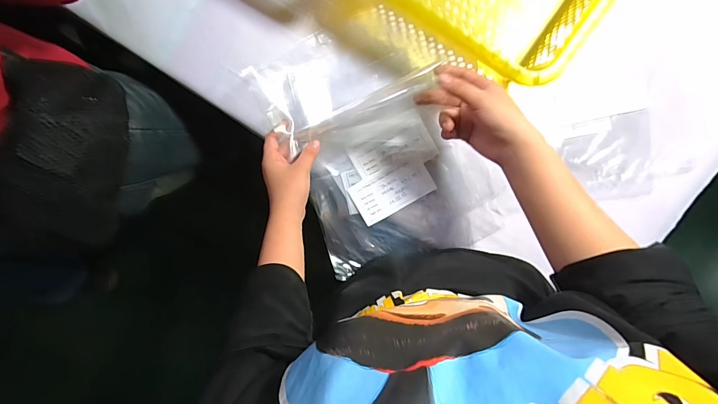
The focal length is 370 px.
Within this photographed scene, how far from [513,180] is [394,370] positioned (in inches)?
9.63

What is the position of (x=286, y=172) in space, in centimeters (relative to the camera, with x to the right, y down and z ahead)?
(-8.6, -3.4, 42.8)

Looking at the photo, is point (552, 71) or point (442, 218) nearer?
point (552, 71)

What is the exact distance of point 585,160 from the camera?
0.469 metres

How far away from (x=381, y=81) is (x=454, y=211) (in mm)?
195

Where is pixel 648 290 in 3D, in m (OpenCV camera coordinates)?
(0.216, 0.066, 0.281)

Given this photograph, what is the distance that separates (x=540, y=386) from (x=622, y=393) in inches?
1.19

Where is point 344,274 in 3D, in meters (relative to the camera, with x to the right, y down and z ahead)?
(-0.021, 0.102, 0.514)

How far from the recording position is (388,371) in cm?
19.4

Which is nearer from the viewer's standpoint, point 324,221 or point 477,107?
point 477,107

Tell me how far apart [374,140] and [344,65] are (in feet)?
0.335

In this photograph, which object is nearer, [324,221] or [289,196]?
[289,196]

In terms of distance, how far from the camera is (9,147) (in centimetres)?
28.8

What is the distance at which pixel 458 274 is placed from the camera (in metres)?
0.391

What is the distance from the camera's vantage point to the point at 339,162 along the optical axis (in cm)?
48.9

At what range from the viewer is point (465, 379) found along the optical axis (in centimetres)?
18.0

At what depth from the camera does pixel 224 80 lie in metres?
0.491

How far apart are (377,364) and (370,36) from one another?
40.5 cm

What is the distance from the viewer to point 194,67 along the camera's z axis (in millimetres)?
492

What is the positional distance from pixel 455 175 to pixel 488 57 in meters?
0.150

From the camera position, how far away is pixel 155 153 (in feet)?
1.632
